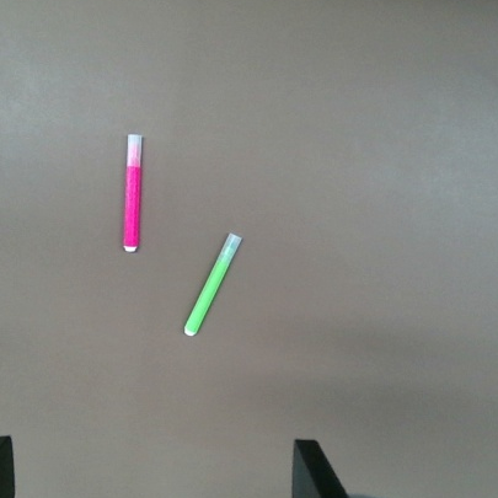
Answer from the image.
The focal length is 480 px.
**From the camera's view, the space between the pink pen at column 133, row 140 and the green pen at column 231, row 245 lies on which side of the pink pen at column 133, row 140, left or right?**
Right

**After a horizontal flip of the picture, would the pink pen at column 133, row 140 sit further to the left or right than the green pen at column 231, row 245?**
Right

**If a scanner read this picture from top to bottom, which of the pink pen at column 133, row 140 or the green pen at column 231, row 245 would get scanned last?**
The green pen

